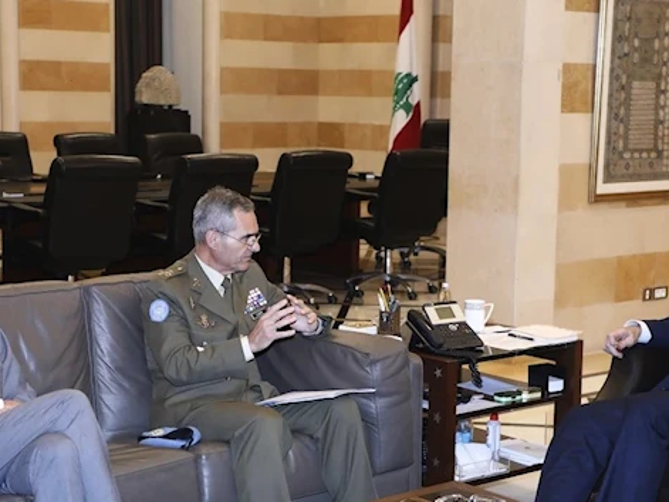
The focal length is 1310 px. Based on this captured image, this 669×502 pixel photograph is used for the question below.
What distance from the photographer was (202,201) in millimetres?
4484

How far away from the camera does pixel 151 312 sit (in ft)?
14.2

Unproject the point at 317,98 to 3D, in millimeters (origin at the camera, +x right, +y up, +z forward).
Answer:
(-177, 1574, 13525)

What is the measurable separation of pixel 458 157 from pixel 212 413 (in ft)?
11.2

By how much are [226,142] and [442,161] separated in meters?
4.26

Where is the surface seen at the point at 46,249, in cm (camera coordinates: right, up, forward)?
(-167, 1, 758)

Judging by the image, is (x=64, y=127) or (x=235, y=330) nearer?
(x=235, y=330)

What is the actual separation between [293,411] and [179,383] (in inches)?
16.0

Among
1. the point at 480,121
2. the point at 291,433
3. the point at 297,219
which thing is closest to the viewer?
the point at 291,433

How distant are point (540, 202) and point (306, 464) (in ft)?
10.4

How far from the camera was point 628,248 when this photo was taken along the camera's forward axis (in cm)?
764

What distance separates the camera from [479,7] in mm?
7061

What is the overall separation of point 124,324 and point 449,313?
4.03ft

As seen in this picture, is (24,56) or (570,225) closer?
(570,225)

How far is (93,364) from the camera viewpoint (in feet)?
14.5

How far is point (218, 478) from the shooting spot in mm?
4077

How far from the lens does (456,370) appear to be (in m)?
4.65

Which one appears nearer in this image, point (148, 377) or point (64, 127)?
point (148, 377)

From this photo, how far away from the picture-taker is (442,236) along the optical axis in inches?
461

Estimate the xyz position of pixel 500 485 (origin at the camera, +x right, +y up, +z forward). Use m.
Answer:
(0.67, -0.95, 5.27)

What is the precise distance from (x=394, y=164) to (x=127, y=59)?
14.9 ft

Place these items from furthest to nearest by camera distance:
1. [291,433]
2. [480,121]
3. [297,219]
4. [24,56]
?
[24,56], [297,219], [480,121], [291,433]

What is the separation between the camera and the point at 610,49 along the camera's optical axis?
7.19m
